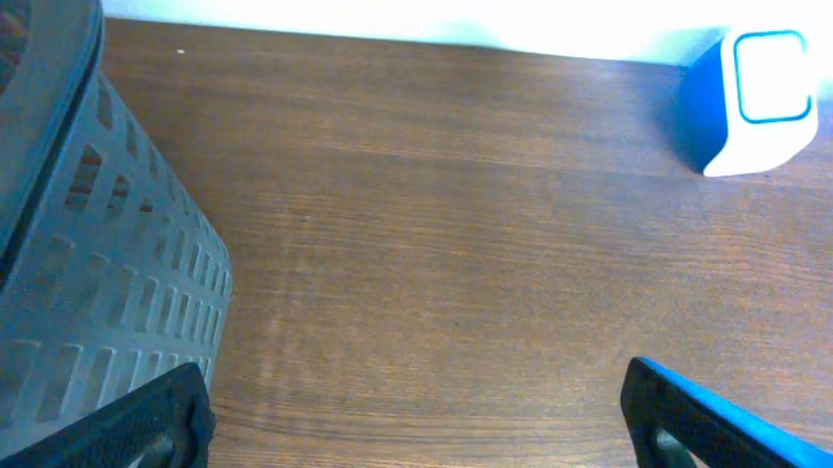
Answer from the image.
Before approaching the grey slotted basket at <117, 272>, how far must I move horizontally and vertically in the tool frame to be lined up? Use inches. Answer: Shift 5.5 in to the left and 1.1 in down.
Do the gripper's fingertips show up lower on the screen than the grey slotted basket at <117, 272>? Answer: Yes.
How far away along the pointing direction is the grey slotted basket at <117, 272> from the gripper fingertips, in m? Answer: 0.095 m more.
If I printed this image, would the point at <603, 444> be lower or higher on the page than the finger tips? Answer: The point at <603, 444> is lower in the image.
